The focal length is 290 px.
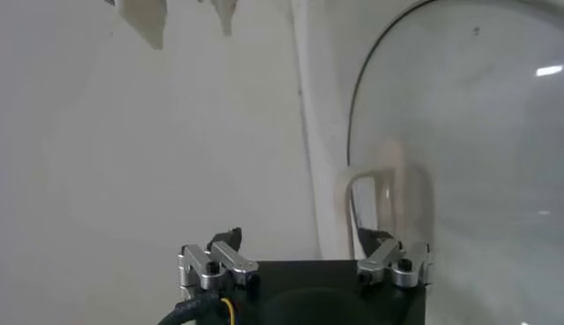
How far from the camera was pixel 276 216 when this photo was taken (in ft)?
1.914

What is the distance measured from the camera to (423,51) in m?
0.196

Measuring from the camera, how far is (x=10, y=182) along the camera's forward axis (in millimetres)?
490

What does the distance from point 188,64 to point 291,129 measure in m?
0.222

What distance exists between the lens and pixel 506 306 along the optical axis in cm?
16.1

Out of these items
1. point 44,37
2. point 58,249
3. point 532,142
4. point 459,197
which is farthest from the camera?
point 58,249

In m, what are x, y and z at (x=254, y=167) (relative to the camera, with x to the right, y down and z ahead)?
(-0.059, 0.004, 0.563)

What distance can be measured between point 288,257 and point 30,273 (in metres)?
0.471

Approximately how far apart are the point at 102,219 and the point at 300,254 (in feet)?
1.262

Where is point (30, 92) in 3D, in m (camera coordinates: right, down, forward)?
(-0.425, -0.121, 0.479)

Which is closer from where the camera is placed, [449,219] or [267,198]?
[449,219]

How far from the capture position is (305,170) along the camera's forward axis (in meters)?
0.579

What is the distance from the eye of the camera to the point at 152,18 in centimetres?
22.1

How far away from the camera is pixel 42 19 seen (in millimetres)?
469

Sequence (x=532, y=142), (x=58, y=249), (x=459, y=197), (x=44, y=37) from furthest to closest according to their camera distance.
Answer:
(x=58, y=249), (x=44, y=37), (x=459, y=197), (x=532, y=142)

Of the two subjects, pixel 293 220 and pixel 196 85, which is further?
pixel 293 220

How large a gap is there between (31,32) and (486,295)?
2.228ft

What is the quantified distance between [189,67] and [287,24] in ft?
0.648

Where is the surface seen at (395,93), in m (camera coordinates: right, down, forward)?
(0.091, -0.059, 0.236)

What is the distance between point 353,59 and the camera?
30.3cm

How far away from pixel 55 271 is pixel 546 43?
70.6 centimetres

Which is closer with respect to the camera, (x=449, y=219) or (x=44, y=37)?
(x=449, y=219)

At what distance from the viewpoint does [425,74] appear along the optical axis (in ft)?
0.650
